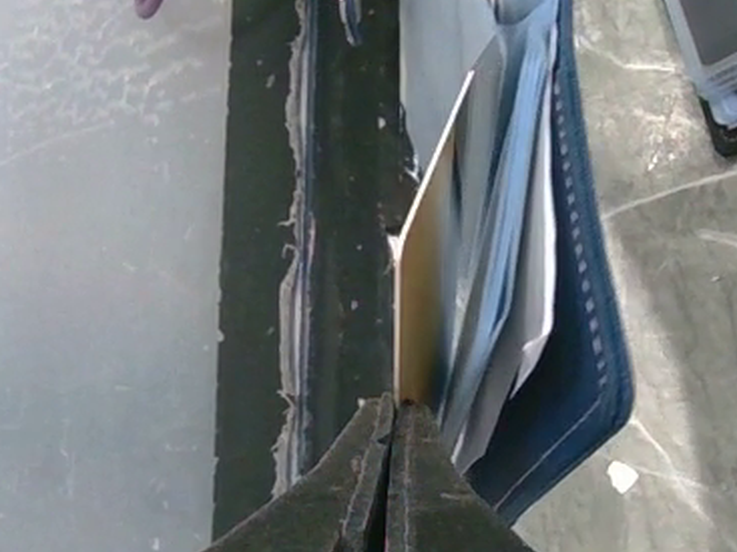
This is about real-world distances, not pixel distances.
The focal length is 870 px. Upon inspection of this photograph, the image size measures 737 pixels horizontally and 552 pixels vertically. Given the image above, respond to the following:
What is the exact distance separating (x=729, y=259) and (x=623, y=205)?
0.042 meters

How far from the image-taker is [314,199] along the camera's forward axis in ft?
1.278

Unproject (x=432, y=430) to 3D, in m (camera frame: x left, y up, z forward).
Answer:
(-0.010, -0.023, 0.127)

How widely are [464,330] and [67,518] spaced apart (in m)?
0.387

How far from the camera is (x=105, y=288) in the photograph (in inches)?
19.12

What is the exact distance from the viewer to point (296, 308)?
1.246 feet

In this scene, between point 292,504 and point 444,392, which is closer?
point 292,504

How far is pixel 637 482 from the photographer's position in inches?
10.53

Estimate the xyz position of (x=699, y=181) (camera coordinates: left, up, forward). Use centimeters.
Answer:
(-10.6, 3.0, 27.4)

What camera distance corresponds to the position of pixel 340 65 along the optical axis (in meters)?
0.396

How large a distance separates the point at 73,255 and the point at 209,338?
0.468ft

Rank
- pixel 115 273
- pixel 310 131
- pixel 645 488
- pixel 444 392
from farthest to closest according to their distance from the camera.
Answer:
1. pixel 115 273
2. pixel 310 131
3. pixel 645 488
4. pixel 444 392

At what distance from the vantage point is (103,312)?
481 mm

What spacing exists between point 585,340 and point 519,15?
0.191ft

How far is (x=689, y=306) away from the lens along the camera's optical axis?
26.8 centimetres

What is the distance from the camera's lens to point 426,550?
3.23 inches

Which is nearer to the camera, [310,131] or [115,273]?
[310,131]

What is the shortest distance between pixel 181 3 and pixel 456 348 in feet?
1.302

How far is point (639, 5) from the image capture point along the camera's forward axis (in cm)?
30.1

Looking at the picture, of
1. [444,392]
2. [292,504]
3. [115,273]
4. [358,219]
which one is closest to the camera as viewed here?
[292,504]

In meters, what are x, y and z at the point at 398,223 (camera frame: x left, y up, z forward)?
(-0.013, 0.021, 0.356)
